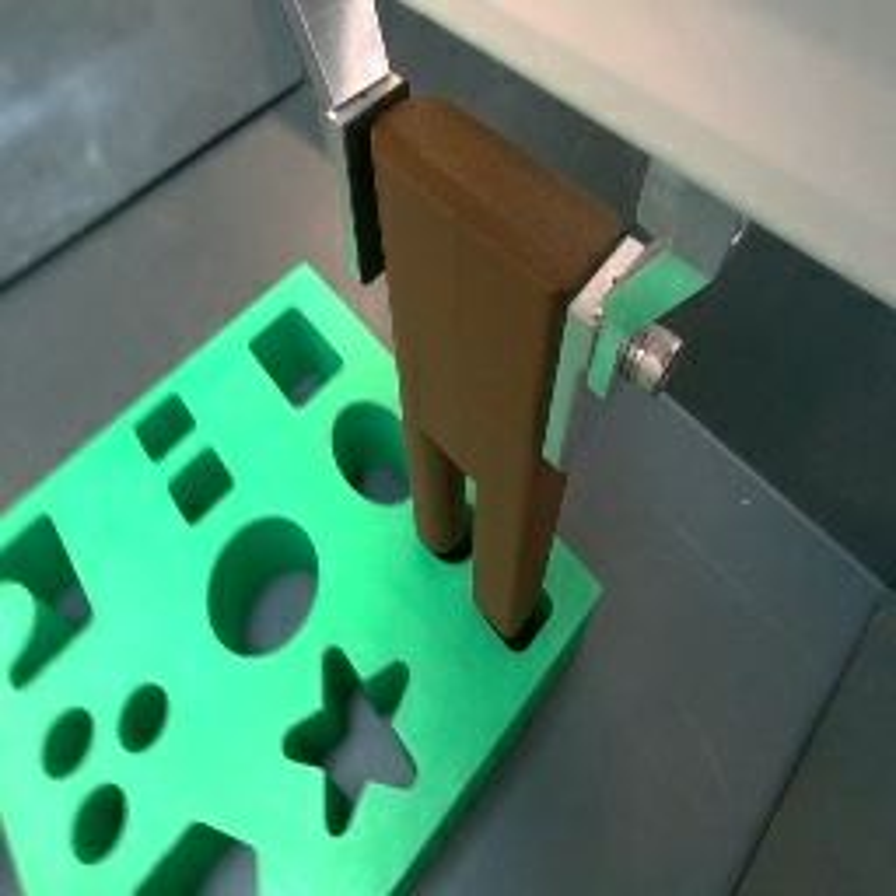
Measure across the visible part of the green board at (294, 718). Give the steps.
Actual span ≈ 23.4 cm
Opposite edges: (64, 466), (423, 859)
Span in pixels = √((423 - 64)² + (859 - 466)²) = 532 px
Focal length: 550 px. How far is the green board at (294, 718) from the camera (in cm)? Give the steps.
Depth = focal length × actual span / span in pixels = 550 × 23.4 / 532 = 24.2 cm
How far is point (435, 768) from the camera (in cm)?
21.8
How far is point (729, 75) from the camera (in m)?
0.07
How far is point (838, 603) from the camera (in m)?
0.29
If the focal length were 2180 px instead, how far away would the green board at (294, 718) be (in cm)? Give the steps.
Depth = focal length × actual span / span in pixels = 2180 × 23.4 / 532 = 95.9 cm
